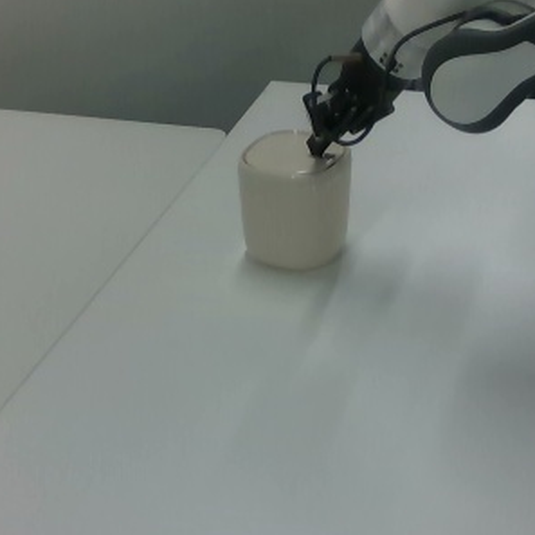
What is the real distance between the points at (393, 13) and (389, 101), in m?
0.118
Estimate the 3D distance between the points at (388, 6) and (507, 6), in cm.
12.7
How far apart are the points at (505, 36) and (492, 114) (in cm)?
7.3
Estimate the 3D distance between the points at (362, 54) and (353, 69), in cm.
1.9
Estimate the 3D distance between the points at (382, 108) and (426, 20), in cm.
19.0
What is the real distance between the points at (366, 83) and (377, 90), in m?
0.014
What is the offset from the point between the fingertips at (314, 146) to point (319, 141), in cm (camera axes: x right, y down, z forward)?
0.4, -0.1, -2.5
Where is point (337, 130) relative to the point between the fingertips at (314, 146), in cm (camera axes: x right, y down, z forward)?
2.4, -1.1, -3.8
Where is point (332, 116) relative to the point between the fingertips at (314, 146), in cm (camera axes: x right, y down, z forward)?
1.5, -2.2, -6.4
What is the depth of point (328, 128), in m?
1.300
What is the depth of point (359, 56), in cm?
120.3
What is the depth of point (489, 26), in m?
1.048
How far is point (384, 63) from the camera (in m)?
1.173
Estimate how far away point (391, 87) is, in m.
1.206
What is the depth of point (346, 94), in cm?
123.7
